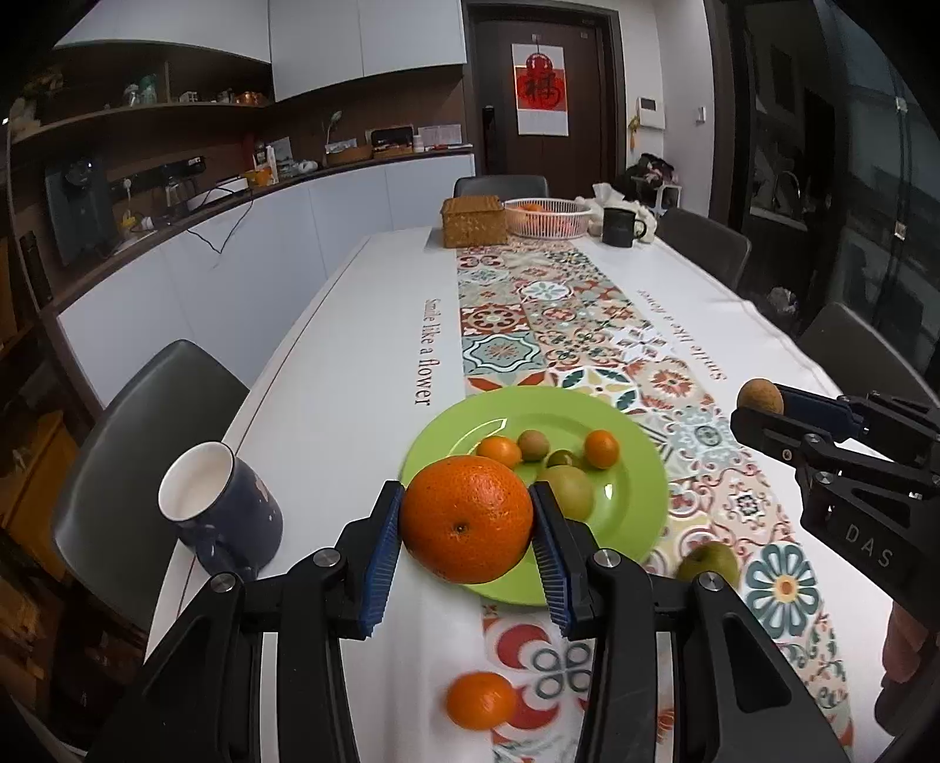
Question: Suppose the camera sits at the origin with axes x right, y forward, z up. Where, in inches, is the dark blue mug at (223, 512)?
Answer: (-6.6, 7.9, -3.1)

